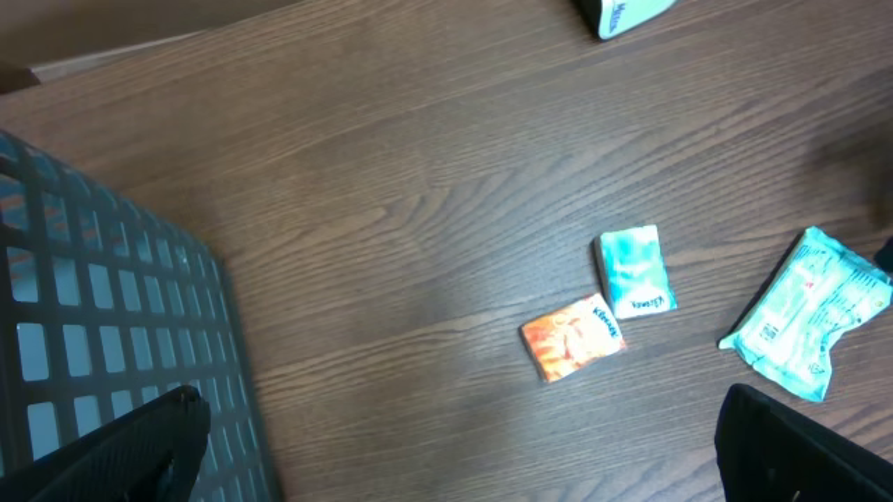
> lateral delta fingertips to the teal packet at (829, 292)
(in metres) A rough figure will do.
I'd say 0.31 m to the right.
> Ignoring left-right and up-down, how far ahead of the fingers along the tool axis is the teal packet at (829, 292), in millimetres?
Approx. 248 mm.
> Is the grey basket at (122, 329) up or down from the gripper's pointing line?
Move down.
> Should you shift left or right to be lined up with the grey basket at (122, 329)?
Left, no doubt.
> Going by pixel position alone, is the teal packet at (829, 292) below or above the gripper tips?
The teal packet at (829, 292) appears above the gripper tips in the frame.
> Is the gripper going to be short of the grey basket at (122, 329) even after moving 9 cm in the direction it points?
Yes.
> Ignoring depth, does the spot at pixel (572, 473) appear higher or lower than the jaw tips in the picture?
The spot at pixel (572, 473) is lower in the picture.
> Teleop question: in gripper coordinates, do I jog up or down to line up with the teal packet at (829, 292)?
It's down in the gripper's frame.
